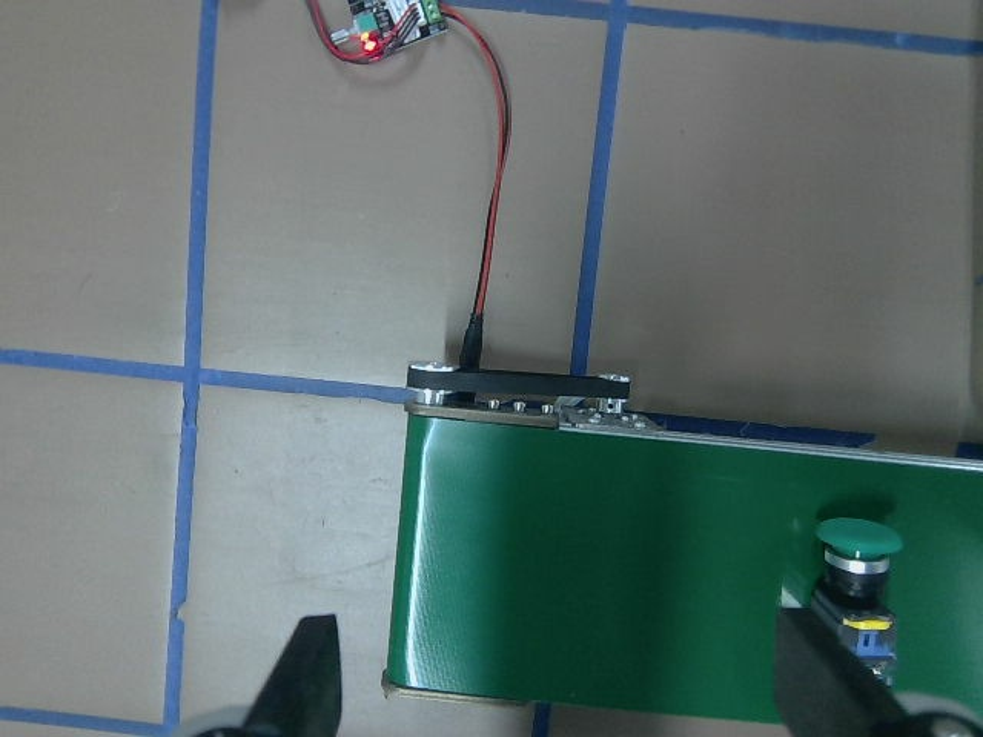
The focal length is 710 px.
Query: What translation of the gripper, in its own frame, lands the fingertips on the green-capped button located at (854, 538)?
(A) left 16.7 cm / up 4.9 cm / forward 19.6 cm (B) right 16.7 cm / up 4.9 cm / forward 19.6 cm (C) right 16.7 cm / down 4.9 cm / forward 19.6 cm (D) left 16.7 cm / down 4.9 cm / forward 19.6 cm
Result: C
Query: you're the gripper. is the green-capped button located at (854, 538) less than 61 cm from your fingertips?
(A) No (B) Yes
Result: B
